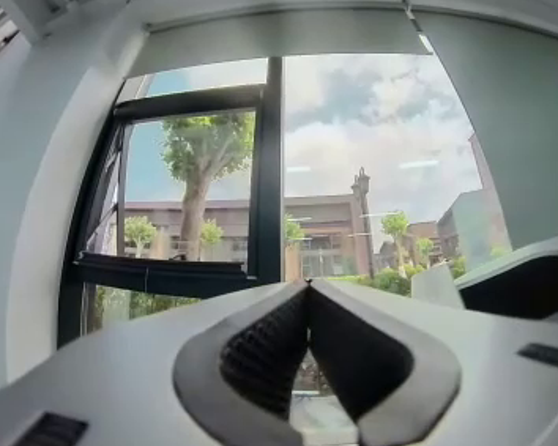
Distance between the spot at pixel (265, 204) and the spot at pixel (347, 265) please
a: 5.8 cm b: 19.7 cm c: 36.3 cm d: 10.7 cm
c
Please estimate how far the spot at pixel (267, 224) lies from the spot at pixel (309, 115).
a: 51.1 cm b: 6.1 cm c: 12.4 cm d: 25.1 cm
a
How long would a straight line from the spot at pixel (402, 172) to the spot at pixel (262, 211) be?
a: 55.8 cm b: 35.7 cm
a
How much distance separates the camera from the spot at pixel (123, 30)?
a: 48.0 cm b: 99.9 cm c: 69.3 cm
b
